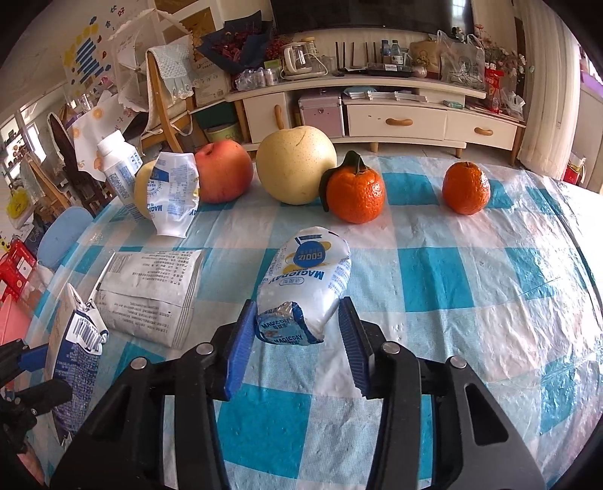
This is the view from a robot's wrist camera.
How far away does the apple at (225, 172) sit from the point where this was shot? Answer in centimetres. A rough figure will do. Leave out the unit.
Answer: 23
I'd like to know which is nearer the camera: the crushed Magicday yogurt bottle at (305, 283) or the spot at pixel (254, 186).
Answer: crushed Magicday yogurt bottle at (305, 283)
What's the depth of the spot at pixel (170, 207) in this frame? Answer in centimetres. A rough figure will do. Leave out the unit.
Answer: 21
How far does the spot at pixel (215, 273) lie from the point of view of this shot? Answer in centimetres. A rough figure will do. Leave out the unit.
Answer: 19
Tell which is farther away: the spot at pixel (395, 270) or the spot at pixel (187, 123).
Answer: spot at pixel (187, 123)
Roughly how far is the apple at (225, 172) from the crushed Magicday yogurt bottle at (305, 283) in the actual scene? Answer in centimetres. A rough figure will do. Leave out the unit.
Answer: 17
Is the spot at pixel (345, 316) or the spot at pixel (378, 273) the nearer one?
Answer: spot at pixel (345, 316)
